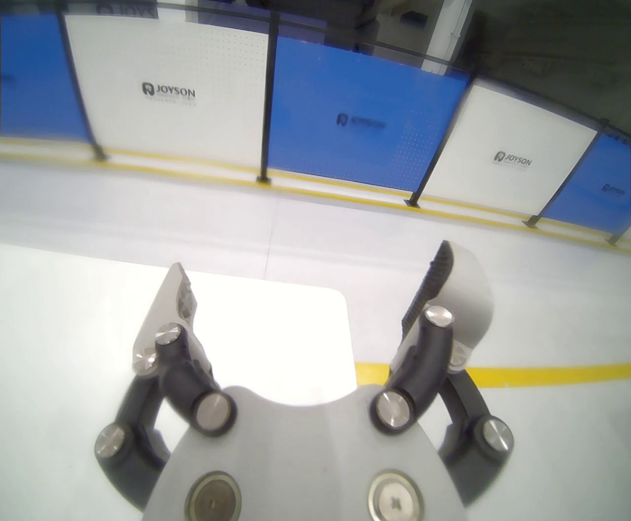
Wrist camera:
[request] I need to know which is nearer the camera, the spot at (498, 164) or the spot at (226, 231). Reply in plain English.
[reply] The spot at (226, 231) is in front.
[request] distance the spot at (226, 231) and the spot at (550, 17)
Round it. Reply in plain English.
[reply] 2.8 m or so.
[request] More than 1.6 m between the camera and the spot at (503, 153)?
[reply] yes
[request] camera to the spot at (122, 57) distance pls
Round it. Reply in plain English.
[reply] Estimated at 1.5 m.
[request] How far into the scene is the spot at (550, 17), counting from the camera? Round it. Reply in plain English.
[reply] Around 1.5 m.
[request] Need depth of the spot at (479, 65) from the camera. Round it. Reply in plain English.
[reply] 1.7 m or so.
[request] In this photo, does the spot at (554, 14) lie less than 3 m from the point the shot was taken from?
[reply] yes
